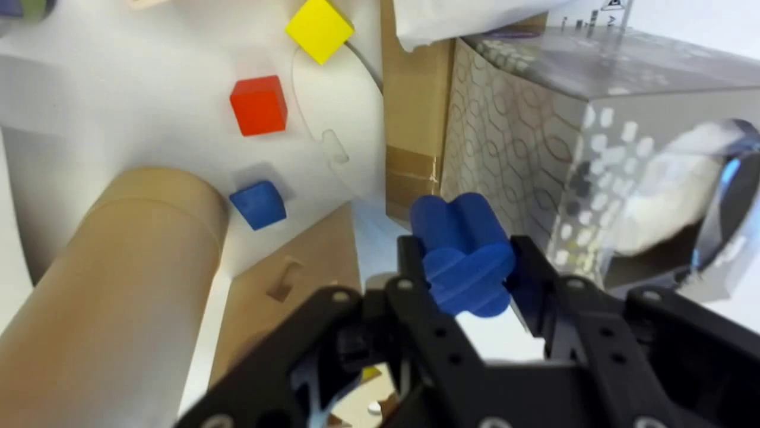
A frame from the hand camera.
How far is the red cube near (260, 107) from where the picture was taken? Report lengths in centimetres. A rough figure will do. 28 centimetres
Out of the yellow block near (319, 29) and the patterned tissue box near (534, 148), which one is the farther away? the yellow block
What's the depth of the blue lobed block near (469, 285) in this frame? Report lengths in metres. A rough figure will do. 0.16 metres
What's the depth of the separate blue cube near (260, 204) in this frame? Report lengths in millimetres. 330 millimetres
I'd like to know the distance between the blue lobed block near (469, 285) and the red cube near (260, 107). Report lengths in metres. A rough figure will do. 0.19 metres
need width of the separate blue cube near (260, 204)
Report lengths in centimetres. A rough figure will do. 3 centimetres
